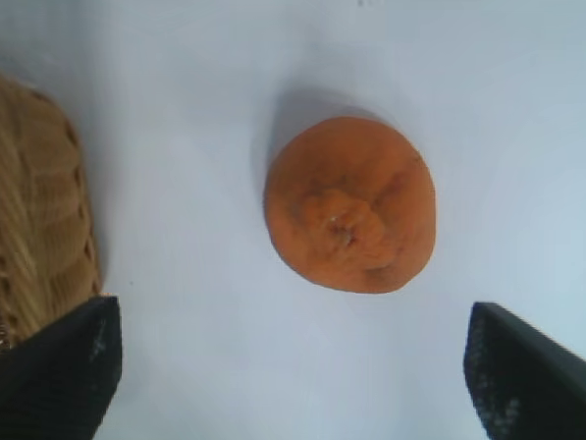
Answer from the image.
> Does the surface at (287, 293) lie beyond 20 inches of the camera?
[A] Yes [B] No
B
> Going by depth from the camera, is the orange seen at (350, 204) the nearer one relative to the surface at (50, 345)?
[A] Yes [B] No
B
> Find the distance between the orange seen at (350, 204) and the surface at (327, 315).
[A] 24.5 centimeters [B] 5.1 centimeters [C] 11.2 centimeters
C
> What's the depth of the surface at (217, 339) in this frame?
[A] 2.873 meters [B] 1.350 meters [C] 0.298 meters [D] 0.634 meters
C
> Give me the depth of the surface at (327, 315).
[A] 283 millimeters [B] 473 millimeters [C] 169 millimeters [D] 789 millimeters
A
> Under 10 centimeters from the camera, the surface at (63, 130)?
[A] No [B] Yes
A
